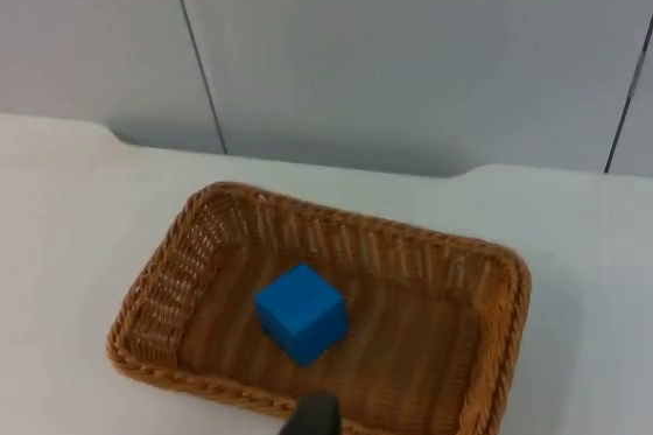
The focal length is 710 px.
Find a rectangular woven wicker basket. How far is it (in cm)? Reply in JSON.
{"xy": [490, 335], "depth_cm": 55.6}
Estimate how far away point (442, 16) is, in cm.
60.6
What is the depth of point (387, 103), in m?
0.692
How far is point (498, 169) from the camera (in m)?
0.724
